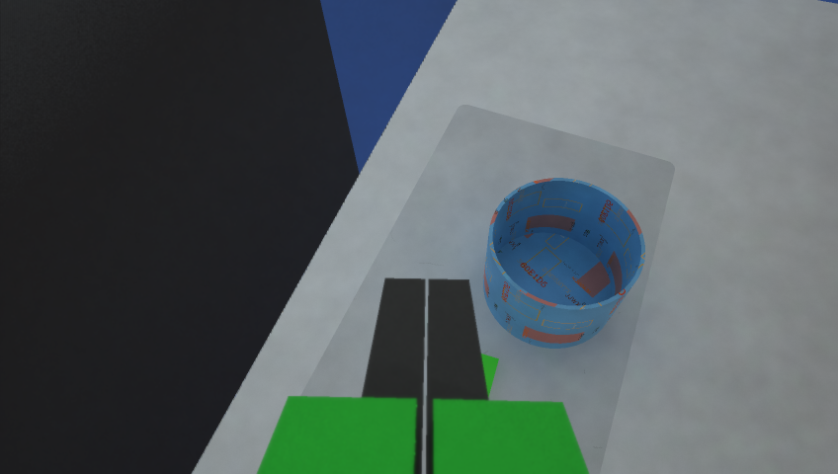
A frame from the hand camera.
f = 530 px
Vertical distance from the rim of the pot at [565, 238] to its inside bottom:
81 millimeters
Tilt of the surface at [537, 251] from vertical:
90 deg
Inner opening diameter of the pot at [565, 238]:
113 millimeters
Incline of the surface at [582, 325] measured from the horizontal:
90 deg
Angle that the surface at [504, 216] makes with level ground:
90 deg
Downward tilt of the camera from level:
59 deg
